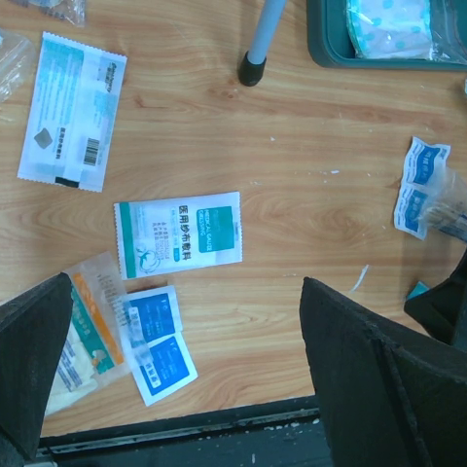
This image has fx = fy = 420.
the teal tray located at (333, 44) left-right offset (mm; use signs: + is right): +127
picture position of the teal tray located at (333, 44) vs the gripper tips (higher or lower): higher
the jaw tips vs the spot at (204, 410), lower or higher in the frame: higher
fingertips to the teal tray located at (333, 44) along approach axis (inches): 10.9
